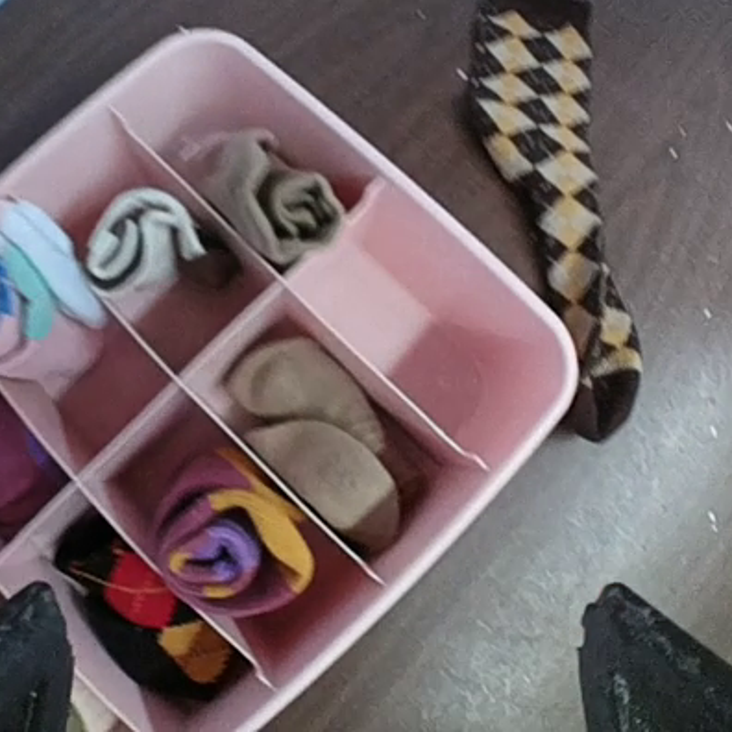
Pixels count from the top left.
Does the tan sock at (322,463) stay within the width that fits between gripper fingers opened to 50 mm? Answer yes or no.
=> yes
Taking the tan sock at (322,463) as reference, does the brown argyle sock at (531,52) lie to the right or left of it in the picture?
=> right
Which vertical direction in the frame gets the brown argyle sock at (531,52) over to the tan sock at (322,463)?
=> down
